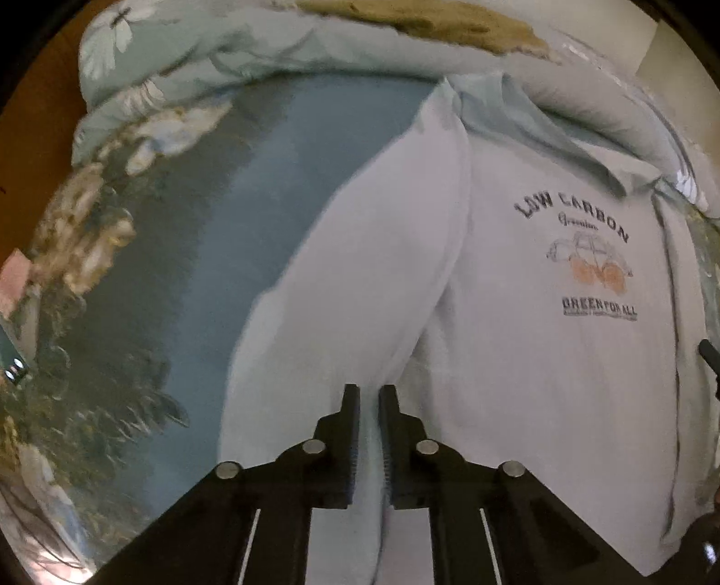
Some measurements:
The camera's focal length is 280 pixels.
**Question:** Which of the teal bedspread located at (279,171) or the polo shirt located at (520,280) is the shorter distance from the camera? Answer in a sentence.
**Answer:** The polo shirt is nearer the lens.

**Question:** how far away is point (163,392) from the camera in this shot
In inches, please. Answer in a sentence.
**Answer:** I'd say 5.4 inches.

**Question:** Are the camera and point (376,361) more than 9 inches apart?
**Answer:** no

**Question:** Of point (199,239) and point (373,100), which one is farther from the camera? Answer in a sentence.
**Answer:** I think point (373,100).

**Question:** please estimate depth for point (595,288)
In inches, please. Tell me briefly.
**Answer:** Roughly 5.9 inches.

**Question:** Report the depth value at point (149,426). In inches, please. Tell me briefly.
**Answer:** Roughly 5.1 inches.

